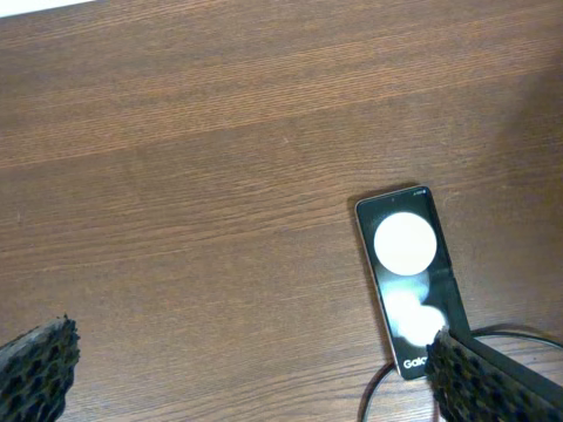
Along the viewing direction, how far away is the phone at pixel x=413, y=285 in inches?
13.7 inches
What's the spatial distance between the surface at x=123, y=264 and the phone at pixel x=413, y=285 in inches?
10.4 inches
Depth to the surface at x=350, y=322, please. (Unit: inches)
13.9 inches
